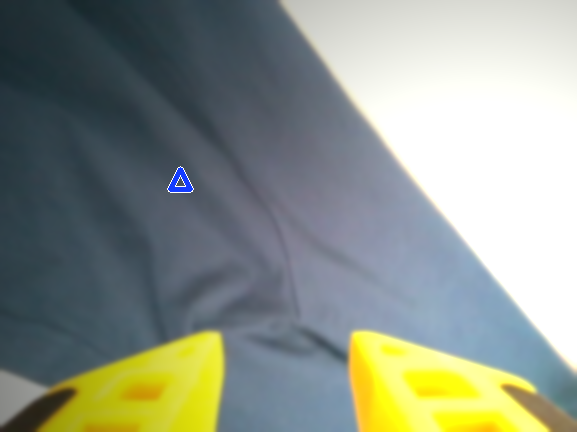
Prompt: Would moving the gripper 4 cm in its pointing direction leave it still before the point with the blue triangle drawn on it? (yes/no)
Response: yes

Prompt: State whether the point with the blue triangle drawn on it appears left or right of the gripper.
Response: left

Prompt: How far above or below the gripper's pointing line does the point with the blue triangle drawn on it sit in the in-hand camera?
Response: up by 1.2 cm

